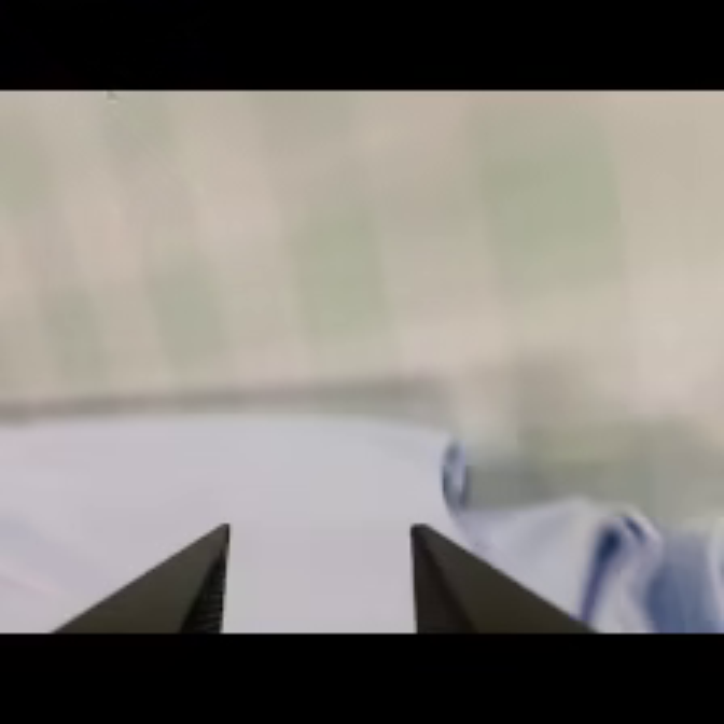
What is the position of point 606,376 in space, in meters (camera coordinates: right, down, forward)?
(0.090, -0.008, 0.228)

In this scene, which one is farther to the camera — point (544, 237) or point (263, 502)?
point (263, 502)

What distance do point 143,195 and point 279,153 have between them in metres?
0.073

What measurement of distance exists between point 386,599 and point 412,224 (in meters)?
0.152

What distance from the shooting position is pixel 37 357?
0.388 m

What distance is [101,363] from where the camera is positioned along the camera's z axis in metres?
0.361

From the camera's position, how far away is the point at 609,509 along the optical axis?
240 mm

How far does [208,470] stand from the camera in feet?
1.122

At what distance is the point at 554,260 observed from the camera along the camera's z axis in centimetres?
22.6

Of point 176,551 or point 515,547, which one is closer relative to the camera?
point 515,547

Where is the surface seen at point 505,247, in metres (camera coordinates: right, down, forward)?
(0.060, -0.049, 0.233)

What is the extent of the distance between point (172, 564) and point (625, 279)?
0.151 metres

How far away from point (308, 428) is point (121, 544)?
15.5 centimetres

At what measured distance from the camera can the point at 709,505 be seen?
0.222 meters

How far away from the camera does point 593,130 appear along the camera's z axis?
0.208 metres

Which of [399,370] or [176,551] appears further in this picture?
[176,551]

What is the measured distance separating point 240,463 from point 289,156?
0.440 feet

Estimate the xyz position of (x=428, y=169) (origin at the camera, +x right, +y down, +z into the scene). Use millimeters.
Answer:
(37, -75, 238)

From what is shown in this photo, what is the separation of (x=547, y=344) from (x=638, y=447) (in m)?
0.042

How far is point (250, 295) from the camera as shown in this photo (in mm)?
297

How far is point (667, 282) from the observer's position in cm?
21.0
